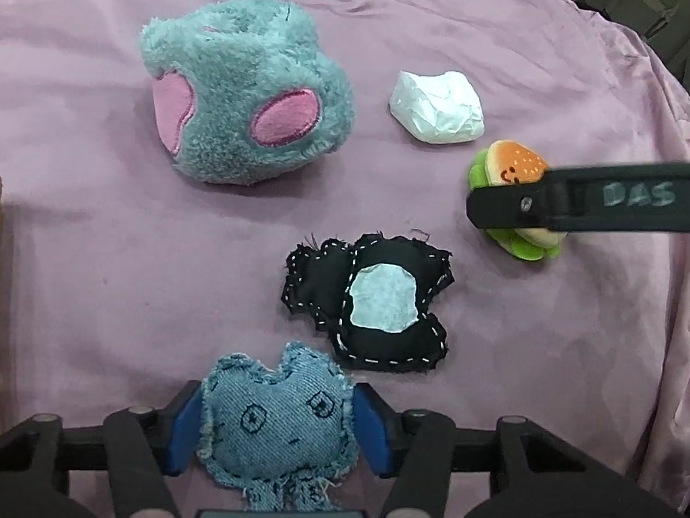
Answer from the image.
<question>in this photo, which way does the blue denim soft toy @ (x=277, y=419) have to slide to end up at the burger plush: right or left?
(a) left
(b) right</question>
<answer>(b) right</answer>
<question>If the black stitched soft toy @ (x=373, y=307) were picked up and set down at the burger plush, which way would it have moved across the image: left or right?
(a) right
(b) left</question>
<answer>(a) right</answer>
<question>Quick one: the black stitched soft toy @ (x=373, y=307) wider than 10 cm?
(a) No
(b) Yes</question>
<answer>(a) No</answer>
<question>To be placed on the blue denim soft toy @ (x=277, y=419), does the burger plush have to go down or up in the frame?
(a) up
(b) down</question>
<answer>(b) down</answer>
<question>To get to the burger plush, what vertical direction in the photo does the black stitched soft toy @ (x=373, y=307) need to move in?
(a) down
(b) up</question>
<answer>(b) up</answer>
